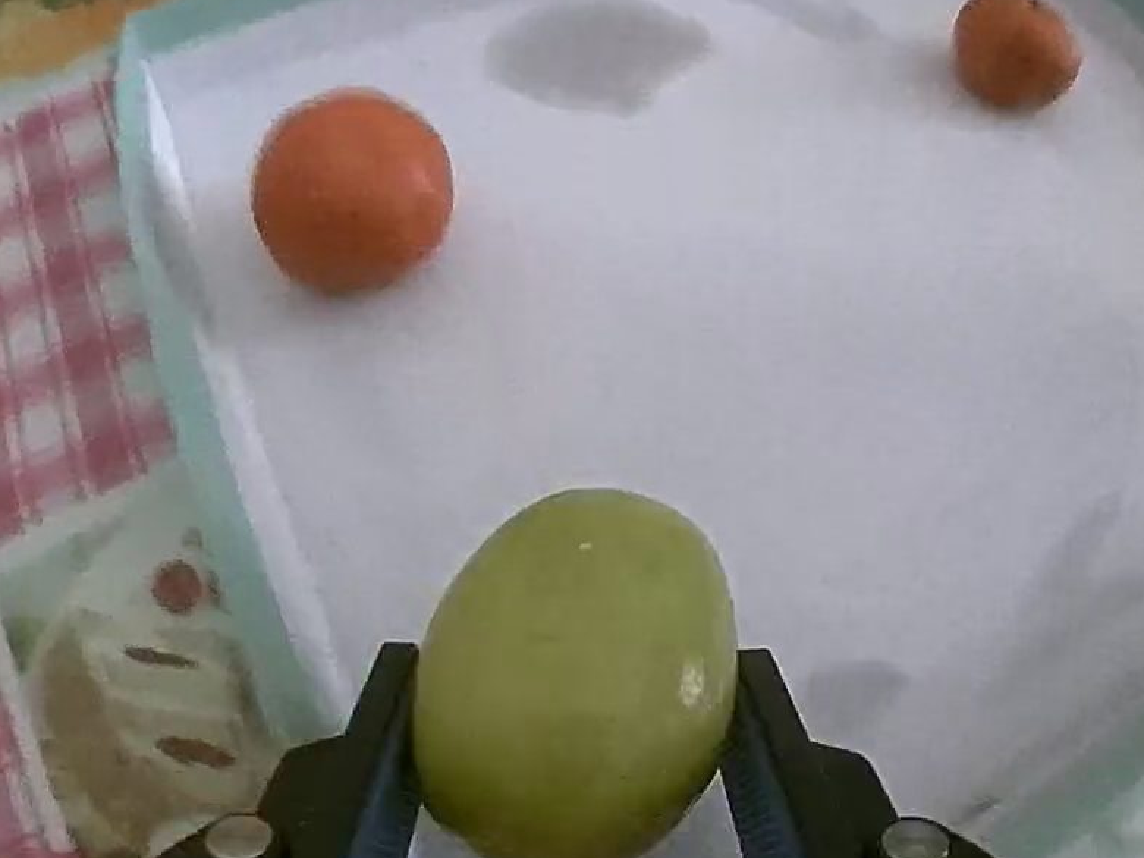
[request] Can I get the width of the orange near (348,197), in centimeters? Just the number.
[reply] 3.8
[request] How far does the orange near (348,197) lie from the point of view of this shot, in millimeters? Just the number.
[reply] 153
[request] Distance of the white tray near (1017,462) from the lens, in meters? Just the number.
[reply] 0.165
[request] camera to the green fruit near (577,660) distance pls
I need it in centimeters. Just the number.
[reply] 8.9
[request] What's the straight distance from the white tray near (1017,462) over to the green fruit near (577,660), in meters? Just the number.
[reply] 0.119
